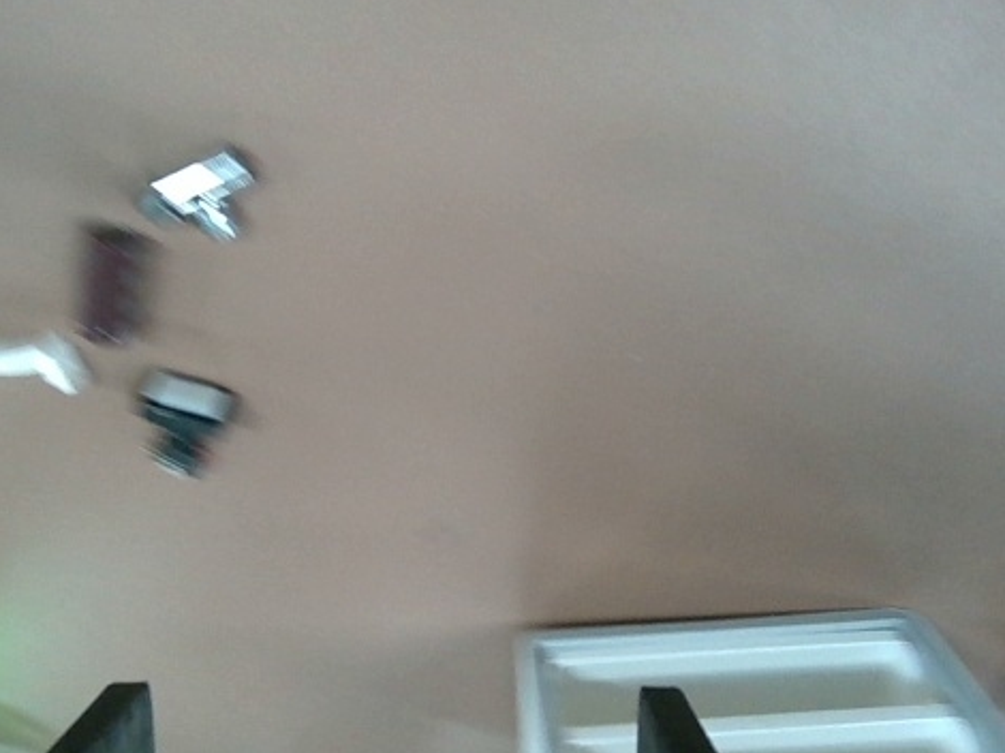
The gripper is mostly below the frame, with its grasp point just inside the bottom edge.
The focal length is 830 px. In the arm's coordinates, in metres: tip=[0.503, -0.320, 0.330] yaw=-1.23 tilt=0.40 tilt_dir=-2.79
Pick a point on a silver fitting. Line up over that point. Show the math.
Silver fitting: pixel (191, 195)
Going straight down, the gripper lands at: (423, 248)
Gap right in the image ≈ -0.119 m
Gap up in the image ≈ 0.036 m
Image right, in the arm's axes = (cos(yaw), sin(yaw)) = (cos(-1.23), sin(-1.23)) = (0.334, -0.942)
Image up, in the arm's axes = (-sin(yaw), cos(yaw)) = (0.942, 0.334)
Move = gap right · image right + gap up · image up = -0.119 · (0.334, -0.942) + 0.036 · (0.942, 0.334) = (-0.006, 0.124) m
New position = tip + move = (0.503, -0.320) + (-0.006, 0.124) = (0.497, -0.196) m
Length of the move = √((-0.006)² + 0.124²) = 0.124 m
Lined up before the move (within 0.02 m)? 0.124 ≥ 0.02, so no
